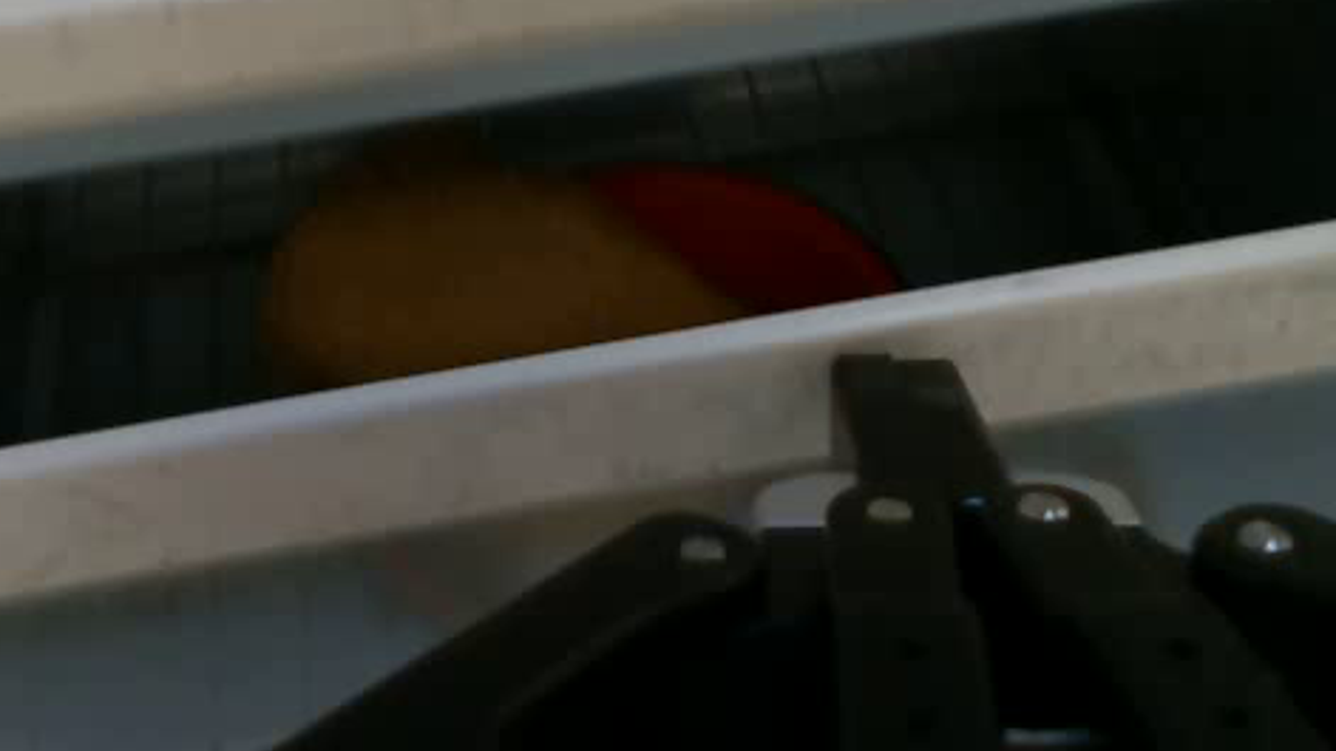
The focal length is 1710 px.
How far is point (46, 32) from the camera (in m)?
0.222
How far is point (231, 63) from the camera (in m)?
0.229
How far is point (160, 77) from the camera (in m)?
0.228
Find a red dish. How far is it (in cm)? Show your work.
Location: (761, 233)
Opposite edges: (710, 282), (777, 187)
Size in the image = √((777 - 710)² + (282 - 187)²) = 116 px
True size ≈ 3.2 cm
Depth = focal length · true size / size in the image = 1710 · 3.2 / 116 = 47.2 cm
